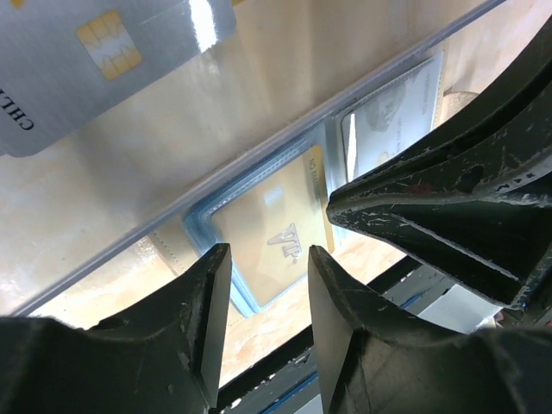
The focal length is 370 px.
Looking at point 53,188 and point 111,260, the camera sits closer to point 53,188.
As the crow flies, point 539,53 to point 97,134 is 11.9 cm.
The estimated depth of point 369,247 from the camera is 26.5 cm.
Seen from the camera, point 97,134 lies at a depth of 10.8 cm.
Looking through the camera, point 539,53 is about 9.2 cm away.
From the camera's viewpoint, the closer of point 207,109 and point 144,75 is point 144,75.
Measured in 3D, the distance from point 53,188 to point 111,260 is 3.9 cm.
